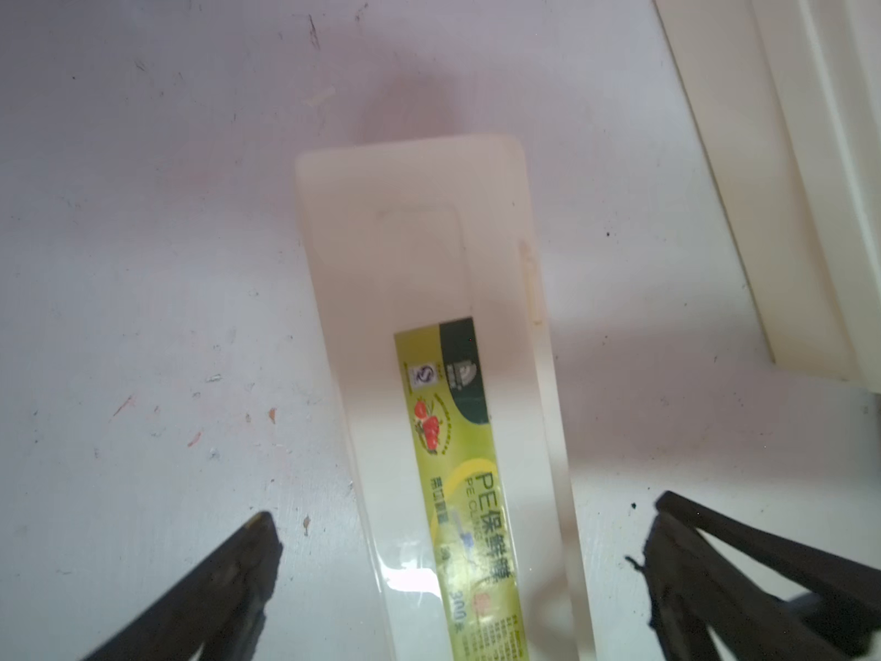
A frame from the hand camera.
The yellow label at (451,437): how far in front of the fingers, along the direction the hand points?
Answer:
1.8in.
